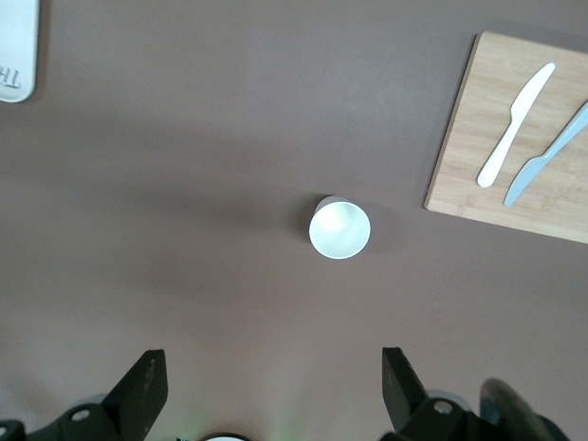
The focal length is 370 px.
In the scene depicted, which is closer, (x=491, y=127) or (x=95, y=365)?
(x=491, y=127)

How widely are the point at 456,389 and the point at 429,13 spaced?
1.936ft

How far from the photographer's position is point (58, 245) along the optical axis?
0.565 meters

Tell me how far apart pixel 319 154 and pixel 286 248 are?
150 millimetres

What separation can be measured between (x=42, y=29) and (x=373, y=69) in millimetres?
438

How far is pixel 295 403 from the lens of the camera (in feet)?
2.107

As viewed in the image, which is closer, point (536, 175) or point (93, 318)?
point (536, 175)

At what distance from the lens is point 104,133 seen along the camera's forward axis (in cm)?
51.6

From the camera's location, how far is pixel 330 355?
2.006ft

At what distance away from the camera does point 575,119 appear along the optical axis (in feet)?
1.584

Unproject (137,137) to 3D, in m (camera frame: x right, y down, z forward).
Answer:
(-0.221, -0.116, 0.516)

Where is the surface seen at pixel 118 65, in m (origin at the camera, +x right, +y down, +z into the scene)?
(-0.236, -0.207, 0.490)

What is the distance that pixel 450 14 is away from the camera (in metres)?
0.465

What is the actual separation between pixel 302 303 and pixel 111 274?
304mm

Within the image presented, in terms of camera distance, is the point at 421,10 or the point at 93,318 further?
the point at 93,318

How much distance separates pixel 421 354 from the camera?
0.608 m

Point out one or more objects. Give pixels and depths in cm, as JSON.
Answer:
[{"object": "wooden cutting board", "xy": [486, 134], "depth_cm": 49.1}]

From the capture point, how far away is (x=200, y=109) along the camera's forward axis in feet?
1.654
